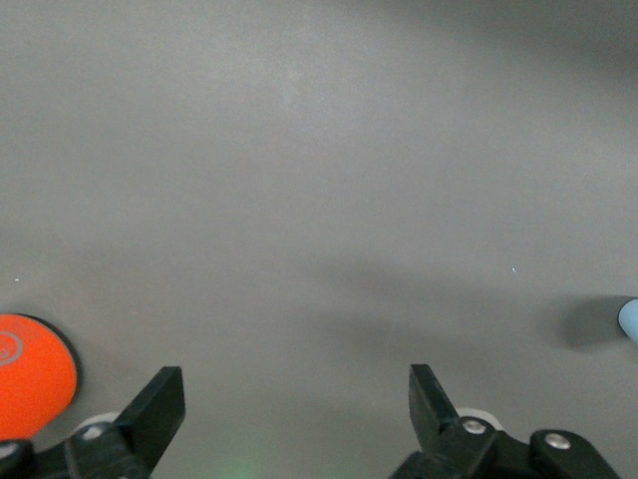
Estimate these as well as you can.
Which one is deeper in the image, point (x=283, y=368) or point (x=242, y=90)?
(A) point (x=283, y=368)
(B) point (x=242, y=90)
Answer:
(A) point (x=283, y=368)
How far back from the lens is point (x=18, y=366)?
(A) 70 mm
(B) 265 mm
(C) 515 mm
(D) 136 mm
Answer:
(C) 515 mm
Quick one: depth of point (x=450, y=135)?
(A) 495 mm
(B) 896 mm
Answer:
(A) 495 mm
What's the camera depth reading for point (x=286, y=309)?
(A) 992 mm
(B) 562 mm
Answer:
(B) 562 mm
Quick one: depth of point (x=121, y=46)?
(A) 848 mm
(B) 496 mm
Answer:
(B) 496 mm
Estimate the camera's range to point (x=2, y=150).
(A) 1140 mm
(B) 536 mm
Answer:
(B) 536 mm
